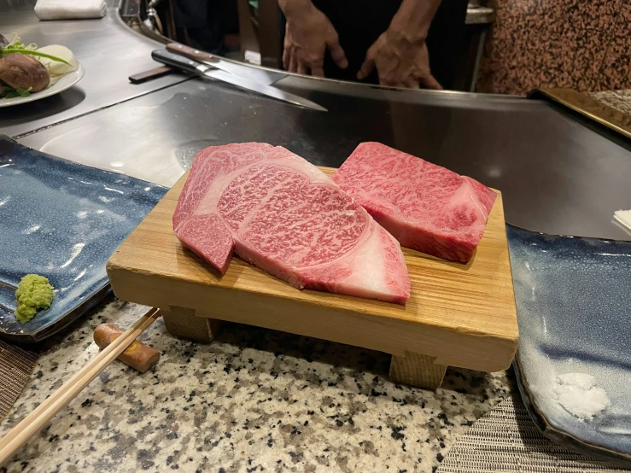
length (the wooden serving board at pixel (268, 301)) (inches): 9.8
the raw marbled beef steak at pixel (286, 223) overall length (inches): 6.2
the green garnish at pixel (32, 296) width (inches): 1.0
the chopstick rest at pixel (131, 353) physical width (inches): 0.6
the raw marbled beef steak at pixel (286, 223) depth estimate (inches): 14.9
